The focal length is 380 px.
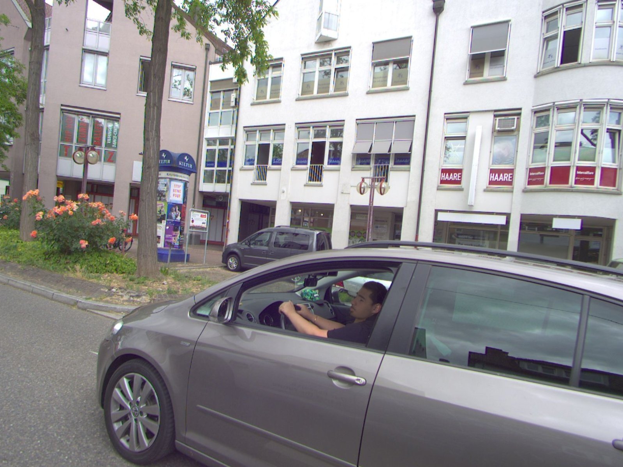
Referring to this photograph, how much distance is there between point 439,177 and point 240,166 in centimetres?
1044

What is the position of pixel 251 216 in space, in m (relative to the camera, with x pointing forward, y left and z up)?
(29.36, 4.61, 1.26)

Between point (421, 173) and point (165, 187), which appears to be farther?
point (421, 173)

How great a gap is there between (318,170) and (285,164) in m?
3.66

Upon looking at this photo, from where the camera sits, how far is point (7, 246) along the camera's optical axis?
32.0ft

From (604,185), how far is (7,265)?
1799cm

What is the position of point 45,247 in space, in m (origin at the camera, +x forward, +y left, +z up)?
(9.82, 7.09, -0.35)

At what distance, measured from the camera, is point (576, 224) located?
1393 cm

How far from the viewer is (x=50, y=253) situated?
355 inches

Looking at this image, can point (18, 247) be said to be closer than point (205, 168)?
Yes

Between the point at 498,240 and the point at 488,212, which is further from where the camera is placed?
the point at 498,240

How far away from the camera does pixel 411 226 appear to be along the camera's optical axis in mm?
16798

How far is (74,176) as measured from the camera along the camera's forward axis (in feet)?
73.1

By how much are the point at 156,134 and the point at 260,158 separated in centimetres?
1469

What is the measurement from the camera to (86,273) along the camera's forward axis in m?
8.33

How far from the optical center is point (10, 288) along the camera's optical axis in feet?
23.3

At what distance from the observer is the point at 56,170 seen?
2198 cm

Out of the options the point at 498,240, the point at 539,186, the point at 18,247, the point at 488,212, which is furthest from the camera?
the point at 498,240

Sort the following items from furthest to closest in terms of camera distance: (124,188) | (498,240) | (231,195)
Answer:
1. (124,188)
2. (231,195)
3. (498,240)

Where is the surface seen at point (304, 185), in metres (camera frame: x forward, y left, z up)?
(19.30, 0.39, 2.34)

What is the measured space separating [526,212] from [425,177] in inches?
154

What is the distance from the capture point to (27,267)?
26.5 feet

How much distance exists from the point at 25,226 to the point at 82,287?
6073 mm
